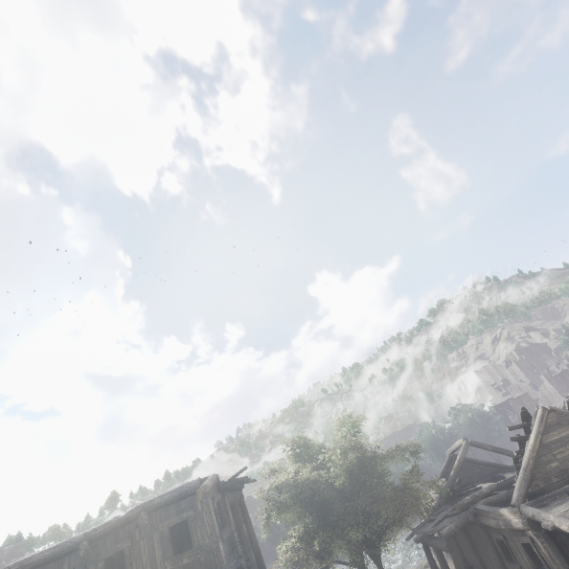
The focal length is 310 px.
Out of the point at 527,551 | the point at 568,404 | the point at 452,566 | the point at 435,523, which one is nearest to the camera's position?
the point at 527,551

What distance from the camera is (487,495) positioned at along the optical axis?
727 inches

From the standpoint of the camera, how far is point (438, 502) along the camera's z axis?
2178 cm

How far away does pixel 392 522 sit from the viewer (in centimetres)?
1984

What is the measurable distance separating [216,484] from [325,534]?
35.0ft

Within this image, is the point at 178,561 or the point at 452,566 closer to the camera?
the point at 178,561

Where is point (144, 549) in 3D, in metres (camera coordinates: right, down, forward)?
(-5.04, 9.53, 10.69)

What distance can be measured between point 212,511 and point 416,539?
44.6 ft

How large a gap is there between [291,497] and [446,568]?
952cm

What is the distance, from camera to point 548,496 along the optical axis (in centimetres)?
1330

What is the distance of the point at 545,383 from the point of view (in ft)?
206

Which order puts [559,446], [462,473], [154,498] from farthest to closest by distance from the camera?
[462,473]
[559,446]
[154,498]

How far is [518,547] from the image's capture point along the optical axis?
545 inches

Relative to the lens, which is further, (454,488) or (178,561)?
(454,488)

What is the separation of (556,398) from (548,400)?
3087 mm

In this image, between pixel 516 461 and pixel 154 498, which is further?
pixel 516 461

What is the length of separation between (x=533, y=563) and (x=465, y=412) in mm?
57906

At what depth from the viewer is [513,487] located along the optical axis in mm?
22814

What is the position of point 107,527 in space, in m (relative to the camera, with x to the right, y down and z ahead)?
(-6.56, 9.05, 11.07)

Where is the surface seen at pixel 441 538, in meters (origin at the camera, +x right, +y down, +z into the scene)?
(8.68, 14.21, 16.79)

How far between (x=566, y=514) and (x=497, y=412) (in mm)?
64812

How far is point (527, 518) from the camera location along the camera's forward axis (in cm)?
1280

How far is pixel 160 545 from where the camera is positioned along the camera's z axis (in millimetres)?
10725
